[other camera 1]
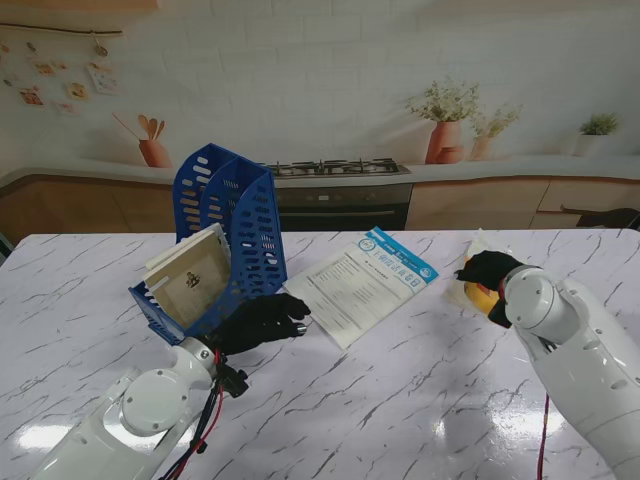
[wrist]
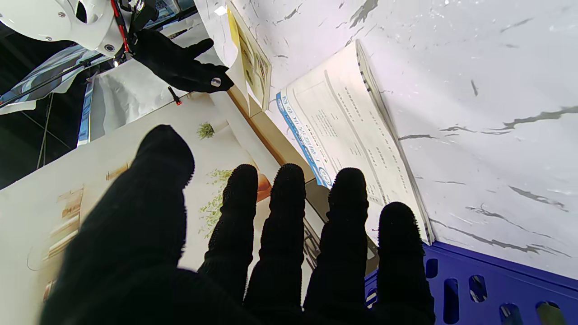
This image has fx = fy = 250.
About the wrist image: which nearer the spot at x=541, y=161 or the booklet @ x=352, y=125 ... the spot at x=541, y=161
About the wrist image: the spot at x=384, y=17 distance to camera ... 16.4 centimeters
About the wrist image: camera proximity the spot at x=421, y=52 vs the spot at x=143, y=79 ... the spot at x=421, y=52
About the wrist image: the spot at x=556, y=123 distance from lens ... 10.9 centimeters
